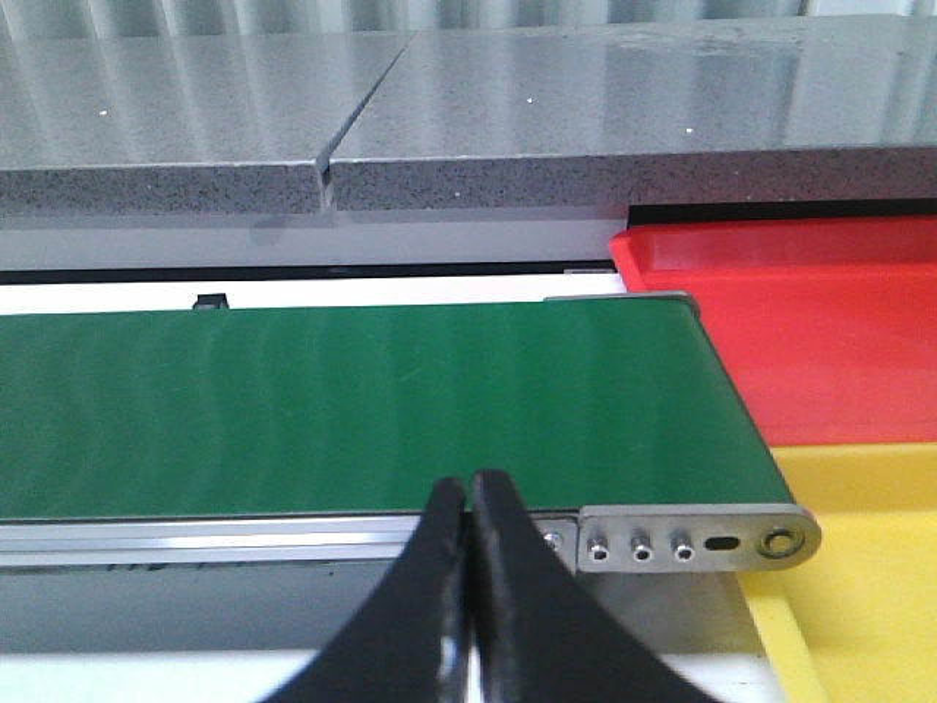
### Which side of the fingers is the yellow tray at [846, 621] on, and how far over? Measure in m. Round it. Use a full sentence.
The lateral move that lines the hand up with the yellow tray is 0.15 m to the right.

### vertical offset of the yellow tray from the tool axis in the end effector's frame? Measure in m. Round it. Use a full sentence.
For the arm to point straight at the yellow tray, its up/down shift in the gripper's own frame is 0.13 m down.

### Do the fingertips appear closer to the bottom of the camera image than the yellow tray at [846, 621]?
No.

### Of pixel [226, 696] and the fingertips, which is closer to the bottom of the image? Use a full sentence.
Pixel [226, 696] is closer to the bottom edge than the fingertips.

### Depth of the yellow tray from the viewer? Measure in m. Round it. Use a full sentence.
The camera is separated from the yellow tray by 0.29 m.

